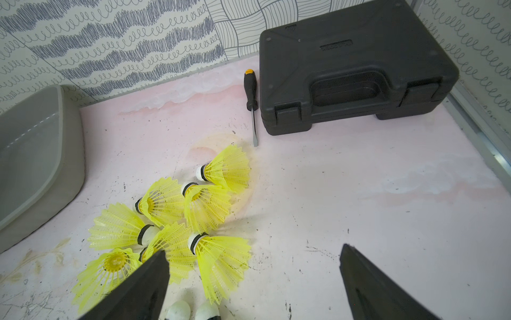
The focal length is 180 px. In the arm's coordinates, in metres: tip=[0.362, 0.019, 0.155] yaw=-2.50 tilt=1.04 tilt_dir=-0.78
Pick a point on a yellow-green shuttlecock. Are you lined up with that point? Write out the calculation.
Yellow-green shuttlecock: pixel (227, 170)
Spot straight below the gripper: (282, 269)
Offset right in the image: about -0.057 m
Offset up in the image: about 0.101 m
Image right, in the arm's axes = (cos(yaw), sin(yaw)) = (cos(-2.50), sin(-2.50)) = (-0.801, -0.598)
Image up, in the arm's axes = (-sin(yaw), cos(yaw)) = (0.598, -0.801)
Move = offset right * image right + offset up * image up = -0.057 * (-0.801, -0.598) + 0.101 * (0.598, -0.801) = (0.106, -0.047) m
New position = tip + move = (0.362, 0.019) + (0.106, -0.047) = (0.468, -0.028) m
Distance to move = sqrt(0.106^2 + (-0.047)^2) = 0.116 m
Lined up (within 0.02 m)? 0.116 >= 0.02, so no
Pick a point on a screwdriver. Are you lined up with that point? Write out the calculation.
Screwdriver: pixel (249, 81)
Spot straight below the gripper: (282, 269)
Offset right in the image: about -0.036 m
Offset up in the image: about 0.281 m
Image right, in the arm's axes = (cos(yaw), sin(yaw)) = (cos(-2.50), sin(-2.50)) = (-0.801, -0.598)
Image up, in the arm's axes = (-sin(yaw), cos(yaw)) = (0.598, -0.801)
Move = offset right * image right + offset up * image up = -0.036 * (-0.801, -0.598) + 0.281 * (0.598, -0.801) = (0.197, -0.204) m
New position = tip + move = (0.362, 0.019) + (0.197, -0.204) = (0.559, -0.185) m
Distance to move = sqrt(0.197^2 + (-0.204)^2) = 0.284 m
Lined up (within 0.02 m)? 0.284 >= 0.02, so no
